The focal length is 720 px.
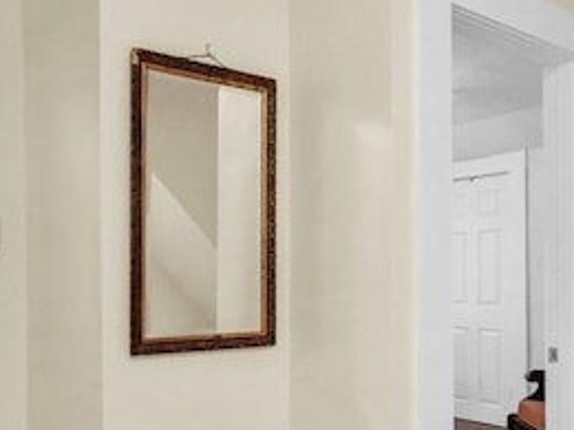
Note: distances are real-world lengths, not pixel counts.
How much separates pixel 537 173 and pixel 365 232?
3.46 metres

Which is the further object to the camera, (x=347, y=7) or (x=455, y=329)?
(x=455, y=329)

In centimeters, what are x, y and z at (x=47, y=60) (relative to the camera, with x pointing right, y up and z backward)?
(-75, 48, -229)

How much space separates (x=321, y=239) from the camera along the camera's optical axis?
2184 millimetres

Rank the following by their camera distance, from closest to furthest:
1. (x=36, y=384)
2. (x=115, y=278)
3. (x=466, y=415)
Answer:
(x=115, y=278) → (x=36, y=384) → (x=466, y=415)

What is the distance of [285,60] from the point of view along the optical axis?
7.65 feet

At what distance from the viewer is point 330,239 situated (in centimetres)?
215

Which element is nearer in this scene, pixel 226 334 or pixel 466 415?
pixel 226 334

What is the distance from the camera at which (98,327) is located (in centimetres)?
193

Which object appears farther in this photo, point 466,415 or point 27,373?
point 466,415

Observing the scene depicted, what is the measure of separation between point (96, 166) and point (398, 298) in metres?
0.91

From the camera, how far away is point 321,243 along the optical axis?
218cm

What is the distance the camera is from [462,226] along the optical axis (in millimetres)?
5611

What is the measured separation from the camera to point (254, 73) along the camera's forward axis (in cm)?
225

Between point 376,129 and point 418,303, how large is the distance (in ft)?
1.65

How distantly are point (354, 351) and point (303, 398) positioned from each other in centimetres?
29

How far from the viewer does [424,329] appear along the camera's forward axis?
1.99 metres

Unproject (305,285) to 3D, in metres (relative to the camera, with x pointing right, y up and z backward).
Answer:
(0.06, -0.22, -2.23)

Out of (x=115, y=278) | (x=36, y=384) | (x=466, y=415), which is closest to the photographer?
(x=115, y=278)

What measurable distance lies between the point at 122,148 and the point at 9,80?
0.74 metres

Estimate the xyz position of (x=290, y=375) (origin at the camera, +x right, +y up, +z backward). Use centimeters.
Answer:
(1, -52, -228)

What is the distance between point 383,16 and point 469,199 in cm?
377

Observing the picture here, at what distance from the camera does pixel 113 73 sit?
197 centimetres
